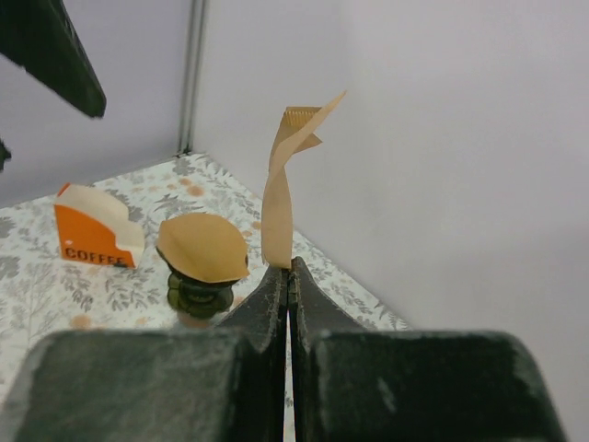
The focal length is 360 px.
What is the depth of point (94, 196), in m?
0.610
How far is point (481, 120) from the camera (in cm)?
53.5
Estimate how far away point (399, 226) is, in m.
0.689
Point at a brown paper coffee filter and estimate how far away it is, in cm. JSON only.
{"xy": [203, 246], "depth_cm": 47.8}
